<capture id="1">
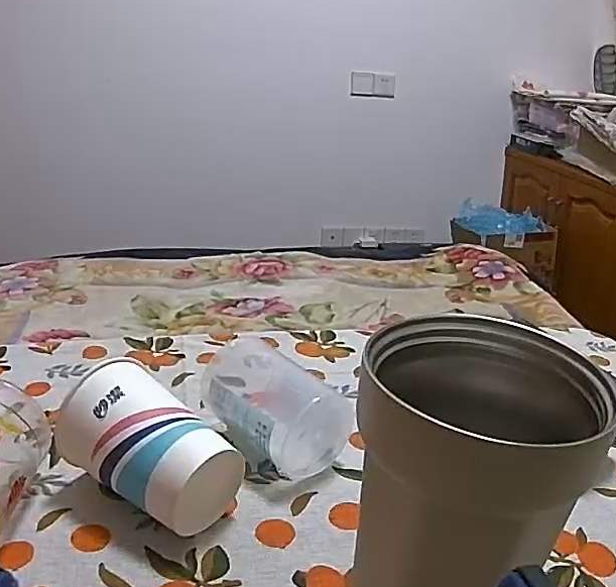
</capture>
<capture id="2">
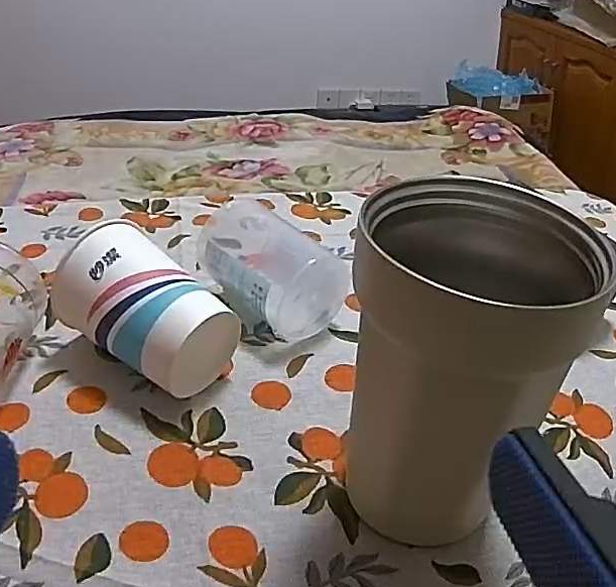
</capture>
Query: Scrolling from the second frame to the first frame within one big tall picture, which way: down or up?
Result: up
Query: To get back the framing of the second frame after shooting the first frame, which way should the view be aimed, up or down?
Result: down
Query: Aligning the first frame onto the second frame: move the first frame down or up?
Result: up
